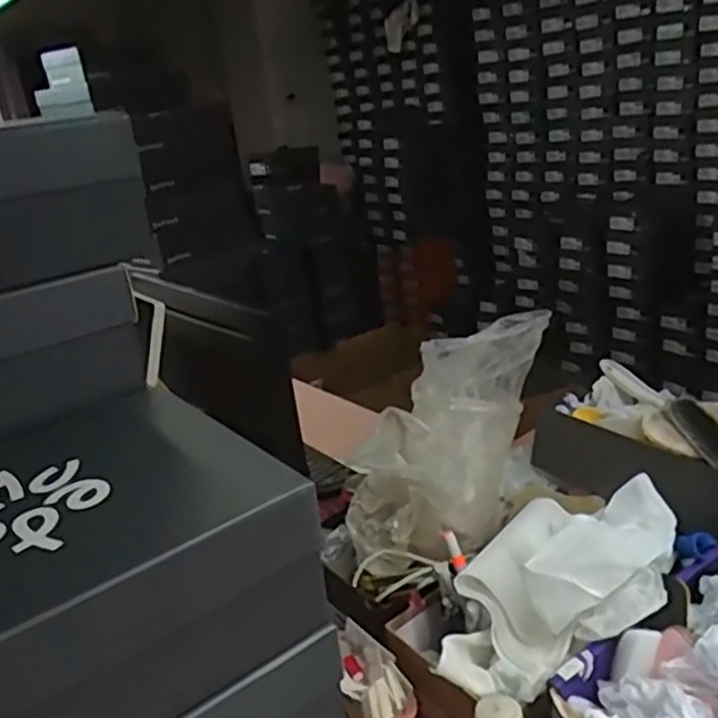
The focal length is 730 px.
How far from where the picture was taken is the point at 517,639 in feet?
2.528

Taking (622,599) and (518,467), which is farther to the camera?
(518,467)

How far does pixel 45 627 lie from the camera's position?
14.94 inches

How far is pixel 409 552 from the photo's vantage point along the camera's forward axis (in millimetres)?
932

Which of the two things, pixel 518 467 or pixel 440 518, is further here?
pixel 518 467

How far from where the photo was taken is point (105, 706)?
41.1cm

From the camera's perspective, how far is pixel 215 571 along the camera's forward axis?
44.5cm

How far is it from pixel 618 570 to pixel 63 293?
564mm

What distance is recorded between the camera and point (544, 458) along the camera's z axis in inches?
41.60

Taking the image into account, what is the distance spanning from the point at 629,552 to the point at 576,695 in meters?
0.143

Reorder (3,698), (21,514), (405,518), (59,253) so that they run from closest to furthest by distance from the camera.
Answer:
1. (3,698)
2. (21,514)
3. (59,253)
4. (405,518)

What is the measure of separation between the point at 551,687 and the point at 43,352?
0.538 meters

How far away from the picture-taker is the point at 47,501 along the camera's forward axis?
48.2 centimetres

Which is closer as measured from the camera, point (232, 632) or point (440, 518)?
point (232, 632)

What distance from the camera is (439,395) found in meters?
1.001

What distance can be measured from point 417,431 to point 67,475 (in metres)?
0.544

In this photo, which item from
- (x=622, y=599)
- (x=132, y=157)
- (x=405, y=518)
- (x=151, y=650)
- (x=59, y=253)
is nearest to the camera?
(x=151, y=650)

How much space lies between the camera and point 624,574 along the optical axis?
0.716 metres

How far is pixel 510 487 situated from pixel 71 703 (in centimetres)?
74.4

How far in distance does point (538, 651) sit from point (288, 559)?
0.405 metres

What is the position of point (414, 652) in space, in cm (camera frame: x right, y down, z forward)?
(6.4, 34.0, 85.1)

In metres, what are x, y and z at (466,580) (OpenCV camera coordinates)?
(0.116, 0.239, 0.790)

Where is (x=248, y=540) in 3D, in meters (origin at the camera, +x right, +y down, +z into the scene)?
(-0.069, 0.113, 0.456)
